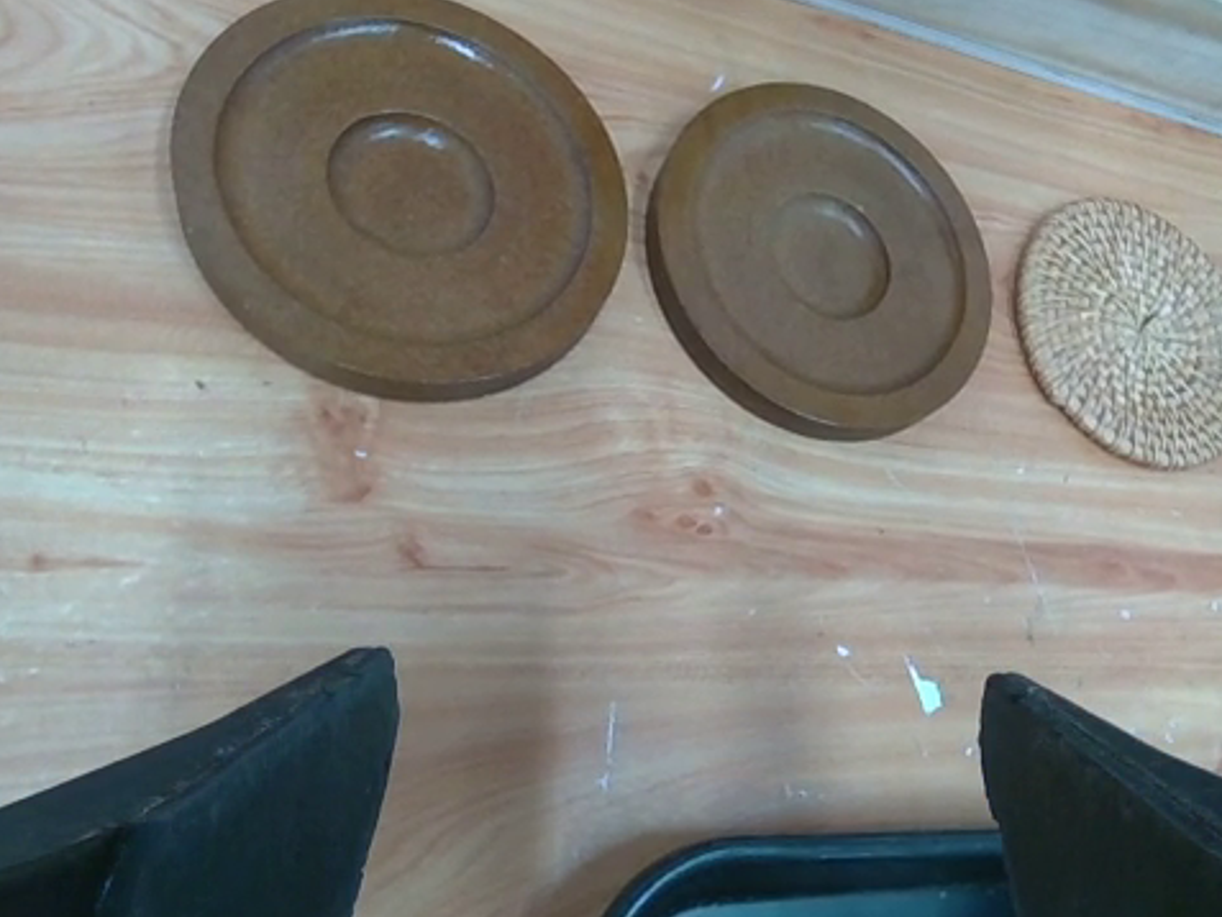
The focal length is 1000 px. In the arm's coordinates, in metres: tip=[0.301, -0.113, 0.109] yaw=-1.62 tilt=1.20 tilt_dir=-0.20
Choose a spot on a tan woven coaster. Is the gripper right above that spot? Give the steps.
Tan woven coaster: at (1125, 311)
Going straight down, the gripper lands at: (539, 752)
Offset right in the picture ≈ 0.185 m
Offset up in the picture ≈ 0.158 m
Picture right, in the arm's axes = (cos(yaw), sin(yaw)) = (cos(-1.62), sin(-1.62)) = (-0.049, -0.999)
Picture up, in the arm's axes = (-sin(yaw), cos(yaw)) = (0.999, -0.049)
Move = offset right × picture right + offset up × picture up = 0.185 × (-0.049, -0.999) + 0.158 × (0.999, -0.049) = (0.149, -0.193) m
Target = tip + move = (0.301, -0.113) + (0.149, -0.193) = (0.450, -0.306) m
Distance to move = √(0.149² + (-0.193)²) = 0.244 m
Lined up (within 0.02 m)? 0.244 ≥ 0.02, so no
